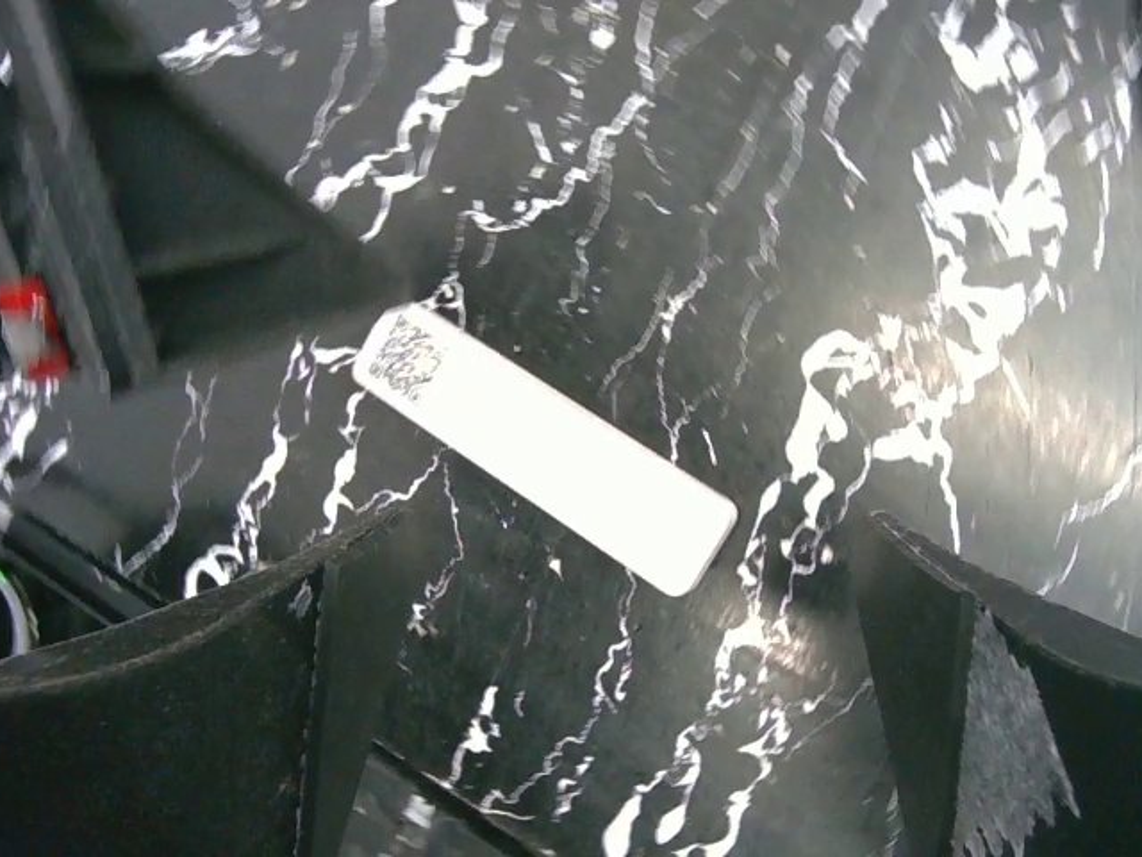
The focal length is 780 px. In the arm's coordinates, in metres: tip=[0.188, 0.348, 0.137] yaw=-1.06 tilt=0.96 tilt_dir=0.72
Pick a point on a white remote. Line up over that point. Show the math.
White remote: pixel (605, 486)
Spot straight below the gripper: (750, 507)
Offset right in the image ≈ -0.045 m
Offset up in the image ≈ 0.007 m
Image right, in the arm's axes = (cos(yaw), sin(yaw)) = (cos(-1.06), sin(-1.06)) = (0.489, -0.872)
Image up, in the arm's axes = (-sin(yaw), cos(yaw)) = (0.872, 0.489)
Move = offset right * image right + offset up * image up = -0.045 * (0.489, -0.872) + 0.007 * (0.872, 0.489) = (-0.016, 0.043) m
New position = tip + move = (0.188, 0.348) + (-0.016, 0.043) = (0.172, 0.391) m
Length of the move = sqrt((-0.016)^2 + 0.043^2) = 0.046 m
Lined up to begin with (within 0.02 m)? 0.046 >= 0.02, so no
